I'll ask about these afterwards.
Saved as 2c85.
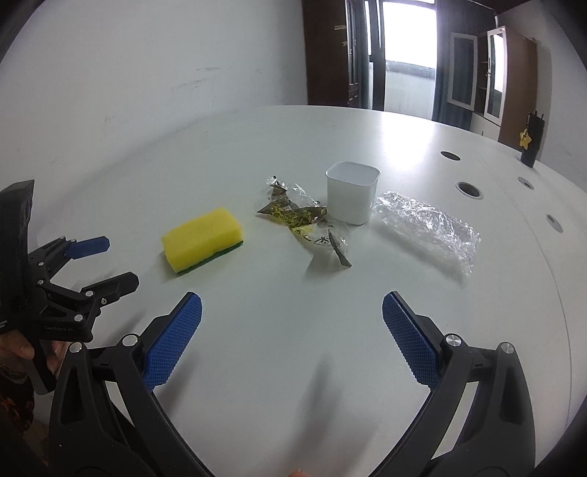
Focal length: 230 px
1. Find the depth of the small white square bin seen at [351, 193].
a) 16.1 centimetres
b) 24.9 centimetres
b)
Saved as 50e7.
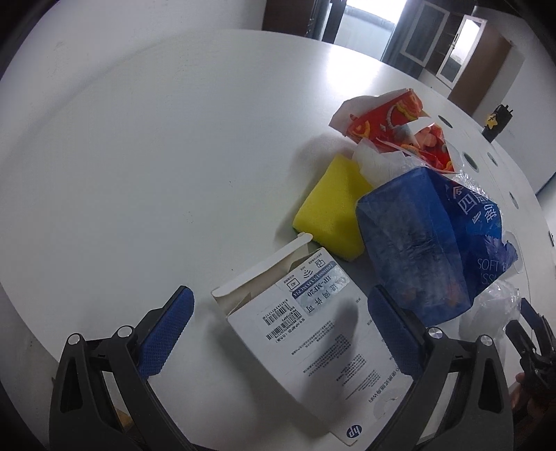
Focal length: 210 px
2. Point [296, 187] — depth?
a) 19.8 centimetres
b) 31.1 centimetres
a)
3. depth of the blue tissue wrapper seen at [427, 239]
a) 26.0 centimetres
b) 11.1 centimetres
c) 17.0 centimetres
b)
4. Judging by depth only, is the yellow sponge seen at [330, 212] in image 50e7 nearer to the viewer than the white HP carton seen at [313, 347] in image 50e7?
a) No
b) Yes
a)
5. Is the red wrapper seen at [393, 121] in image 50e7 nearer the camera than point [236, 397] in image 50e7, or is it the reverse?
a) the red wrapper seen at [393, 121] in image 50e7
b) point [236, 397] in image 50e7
b)
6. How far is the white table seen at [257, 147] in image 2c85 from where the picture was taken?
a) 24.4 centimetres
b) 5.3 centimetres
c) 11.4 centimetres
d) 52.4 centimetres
d)
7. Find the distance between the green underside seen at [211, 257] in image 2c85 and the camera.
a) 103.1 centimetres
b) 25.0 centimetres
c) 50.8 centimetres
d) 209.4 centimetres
b)
